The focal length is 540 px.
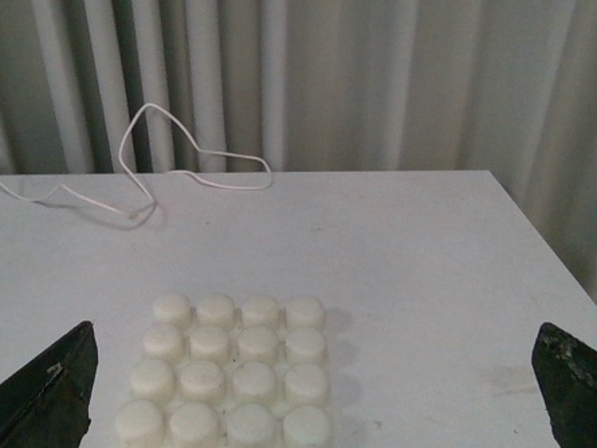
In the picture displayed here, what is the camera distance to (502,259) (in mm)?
472

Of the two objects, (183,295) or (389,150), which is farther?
(389,150)

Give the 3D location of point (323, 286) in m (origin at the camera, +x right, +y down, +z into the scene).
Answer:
(0.020, 0.050, 0.431)

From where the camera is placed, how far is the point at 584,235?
0.702 metres

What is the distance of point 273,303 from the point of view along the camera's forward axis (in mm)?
386

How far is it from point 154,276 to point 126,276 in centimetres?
2.3

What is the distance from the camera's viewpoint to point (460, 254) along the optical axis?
47.7cm

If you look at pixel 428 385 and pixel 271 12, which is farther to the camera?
pixel 271 12

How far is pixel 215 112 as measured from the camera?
0.577 meters

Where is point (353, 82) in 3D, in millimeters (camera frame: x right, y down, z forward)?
(61, -160, 606)

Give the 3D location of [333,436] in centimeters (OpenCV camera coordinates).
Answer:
(1.9, 11.9, 30.2)

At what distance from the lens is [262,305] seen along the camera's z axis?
383 millimetres

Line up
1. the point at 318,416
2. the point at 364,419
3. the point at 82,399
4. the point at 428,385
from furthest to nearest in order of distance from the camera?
the point at 428,385
the point at 364,419
the point at 318,416
the point at 82,399

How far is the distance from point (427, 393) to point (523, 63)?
40.0 centimetres

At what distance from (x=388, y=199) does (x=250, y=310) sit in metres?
0.233

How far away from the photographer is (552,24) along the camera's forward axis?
21.44 inches

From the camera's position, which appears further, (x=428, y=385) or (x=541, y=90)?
(x=541, y=90)

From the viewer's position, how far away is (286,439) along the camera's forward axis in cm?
30.1

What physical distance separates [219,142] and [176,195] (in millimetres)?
87

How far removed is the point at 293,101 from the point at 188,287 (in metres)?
0.267

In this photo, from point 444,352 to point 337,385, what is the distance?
0.269ft

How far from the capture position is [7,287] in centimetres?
41.3

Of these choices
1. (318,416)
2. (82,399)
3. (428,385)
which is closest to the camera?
(82,399)
